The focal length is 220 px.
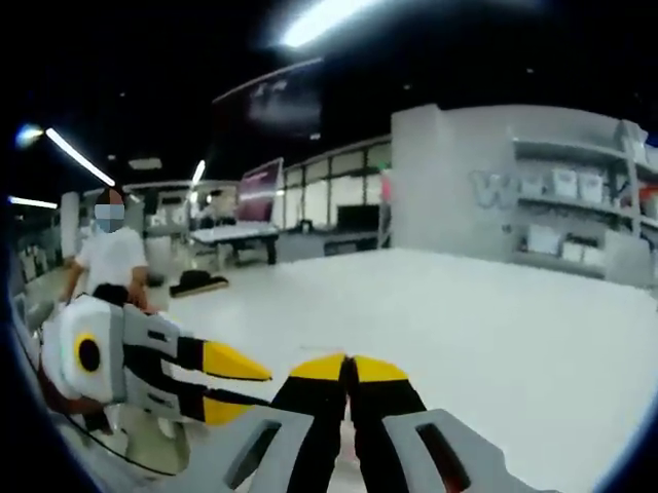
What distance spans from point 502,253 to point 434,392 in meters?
2.635

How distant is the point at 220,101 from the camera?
2.235ft

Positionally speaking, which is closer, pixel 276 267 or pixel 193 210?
pixel 276 267

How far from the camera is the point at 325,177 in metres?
4.667

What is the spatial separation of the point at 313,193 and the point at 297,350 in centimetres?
501.6

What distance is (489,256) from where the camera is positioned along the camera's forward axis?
2.210m

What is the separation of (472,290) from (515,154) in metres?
2.123

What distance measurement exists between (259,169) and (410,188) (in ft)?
7.777

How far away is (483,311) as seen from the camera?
373 mm

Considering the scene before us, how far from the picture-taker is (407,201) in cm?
277.0

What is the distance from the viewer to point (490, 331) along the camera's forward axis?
293 millimetres

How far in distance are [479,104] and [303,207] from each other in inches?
172.02

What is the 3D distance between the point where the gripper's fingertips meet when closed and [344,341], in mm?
182

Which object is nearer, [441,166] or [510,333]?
[510,333]

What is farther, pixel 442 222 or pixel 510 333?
pixel 442 222

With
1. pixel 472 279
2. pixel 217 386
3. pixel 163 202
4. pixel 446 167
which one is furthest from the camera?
pixel 163 202

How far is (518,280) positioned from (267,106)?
110.3cm

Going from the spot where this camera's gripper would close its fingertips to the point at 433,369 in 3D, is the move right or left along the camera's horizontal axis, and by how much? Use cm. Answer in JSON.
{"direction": "right", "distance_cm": 9.7}

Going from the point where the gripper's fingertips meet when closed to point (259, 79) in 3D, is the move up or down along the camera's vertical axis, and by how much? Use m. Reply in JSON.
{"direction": "up", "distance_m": 0.763}

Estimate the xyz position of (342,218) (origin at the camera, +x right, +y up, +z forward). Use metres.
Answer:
(-0.005, 0.766, 4.365)

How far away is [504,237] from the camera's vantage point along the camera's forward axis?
2077 mm

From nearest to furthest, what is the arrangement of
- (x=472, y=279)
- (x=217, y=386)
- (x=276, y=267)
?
(x=217, y=386) → (x=472, y=279) → (x=276, y=267)

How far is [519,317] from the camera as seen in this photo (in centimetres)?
32.2

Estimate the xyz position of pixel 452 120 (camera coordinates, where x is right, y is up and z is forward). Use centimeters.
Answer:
(146.3, 181.2, 223.1)

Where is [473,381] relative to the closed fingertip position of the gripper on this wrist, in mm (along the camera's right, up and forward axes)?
(138, -88, 59)

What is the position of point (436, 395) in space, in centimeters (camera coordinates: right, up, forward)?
(9.6, -14.4, 17.6)

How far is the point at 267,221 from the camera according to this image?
693 mm
